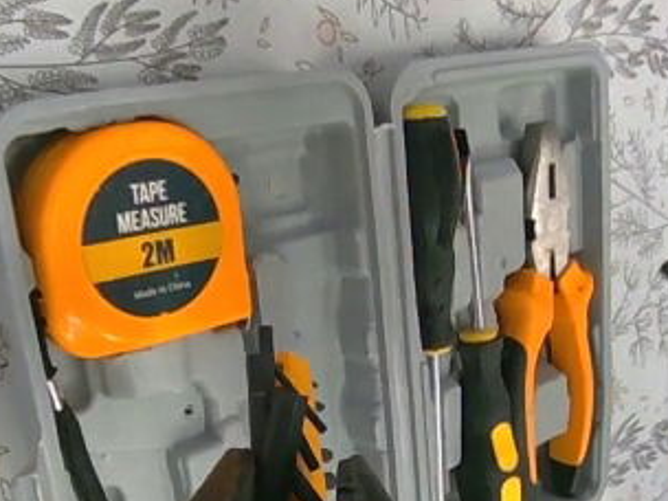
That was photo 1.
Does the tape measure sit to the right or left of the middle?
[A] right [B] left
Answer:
B
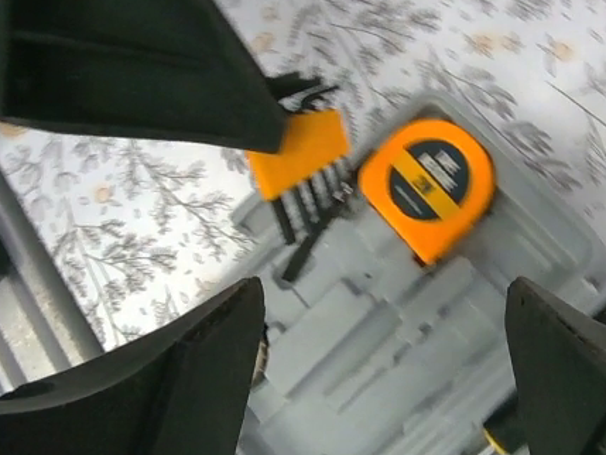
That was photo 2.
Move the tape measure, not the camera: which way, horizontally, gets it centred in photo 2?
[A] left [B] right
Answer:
A
